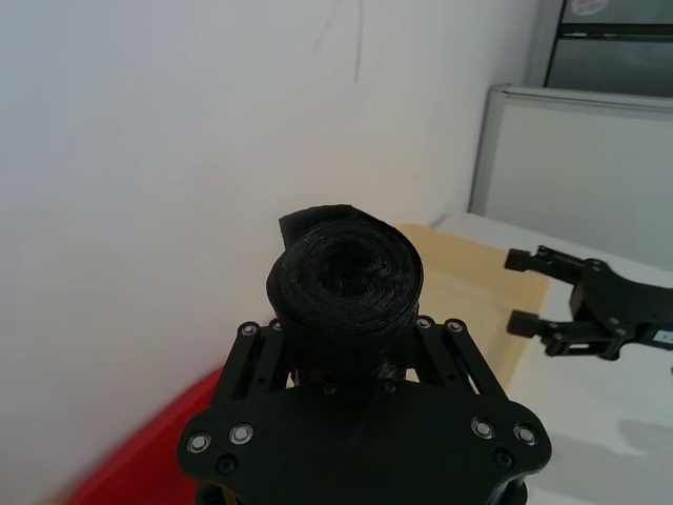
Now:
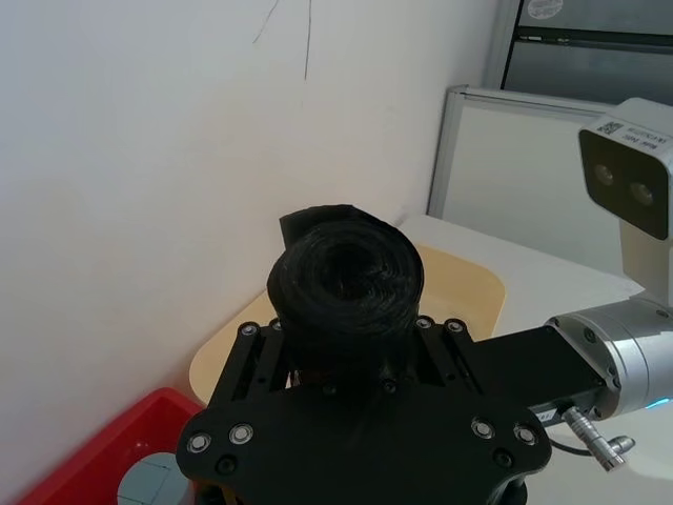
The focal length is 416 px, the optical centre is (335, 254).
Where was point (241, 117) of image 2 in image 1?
[300, 118]
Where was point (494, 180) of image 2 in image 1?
[537, 177]
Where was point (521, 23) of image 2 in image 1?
[564, 20]
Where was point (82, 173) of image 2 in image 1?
[174, 166]
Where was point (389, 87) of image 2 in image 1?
[432, 88]
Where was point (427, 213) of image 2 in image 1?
[469, 211]
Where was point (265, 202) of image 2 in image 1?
[319, 196]
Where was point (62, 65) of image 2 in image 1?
[164, 76]
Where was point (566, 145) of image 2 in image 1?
[612, 141]
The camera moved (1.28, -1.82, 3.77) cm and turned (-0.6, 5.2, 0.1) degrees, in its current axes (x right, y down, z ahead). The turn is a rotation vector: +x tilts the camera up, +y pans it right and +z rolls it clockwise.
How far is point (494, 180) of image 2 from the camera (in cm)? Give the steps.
Same point in image 1: (537, 177)
Lens distortion: small
Without the rotation = (537, 177) rotated by (0.6, -5.2, -0.1) degrees = (492, 175)
Parallax in y = 175 - 180 = -5 px, too small to triangulate
Depth ≈ 93.3 cm
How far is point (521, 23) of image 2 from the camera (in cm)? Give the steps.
Same point in image 1: (564, 20)
Lens distortion: small
Without the rotation = (564, 20) rotated by (0.6, -5.2, -0.1) degrees = (518, 24)
Parallax in x = 518 - 521 = -3 px, too small to triangulate
Depth ≈ 113.3 cm
